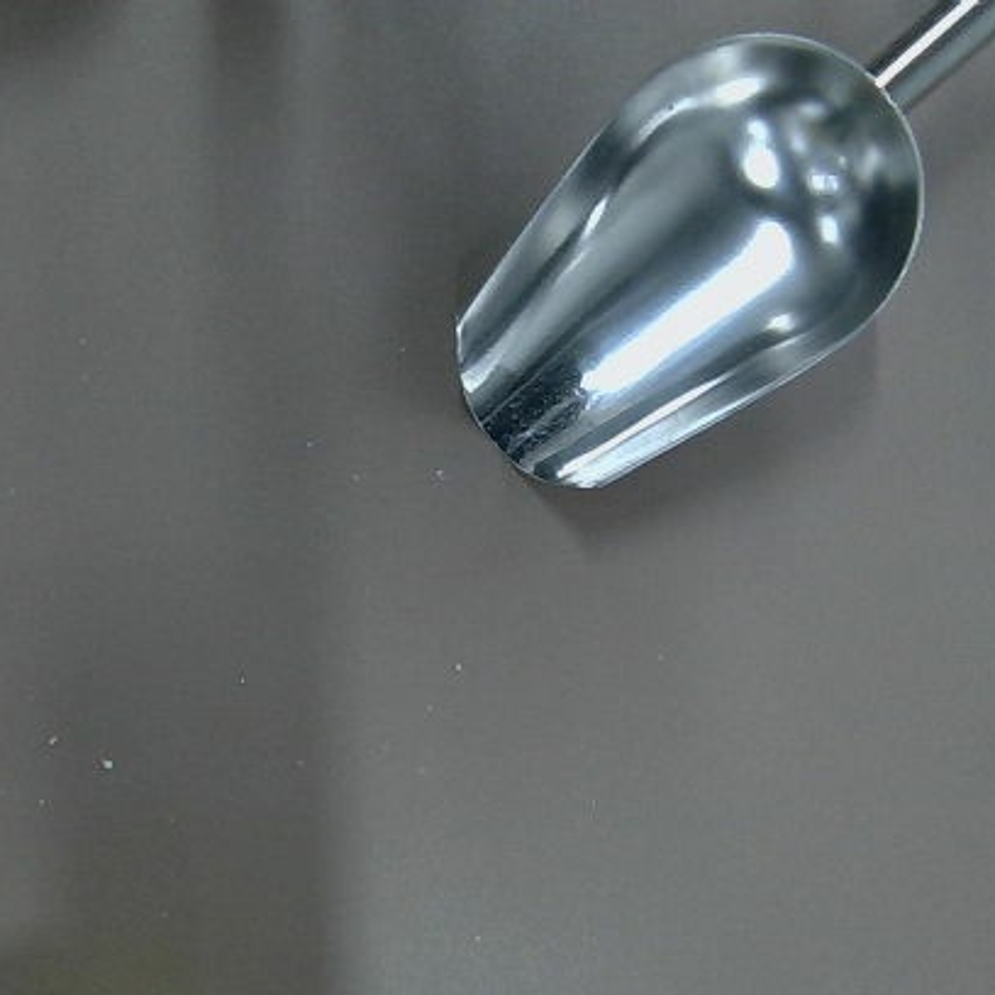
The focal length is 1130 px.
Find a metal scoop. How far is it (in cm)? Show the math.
Location: (701, 254)
Opposite edges: (628, 100), (866, 320)
Span in the image = √((866 − 628)² + (320 − 100)²) = 324 px
Actual span ≈ 9.7 cm
Distance = focal length × actual span / span in the image = 1130 × 9.7 / 324 = 33.8 cm
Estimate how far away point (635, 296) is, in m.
0.343
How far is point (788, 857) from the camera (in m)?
0.361
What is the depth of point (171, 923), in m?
0.367
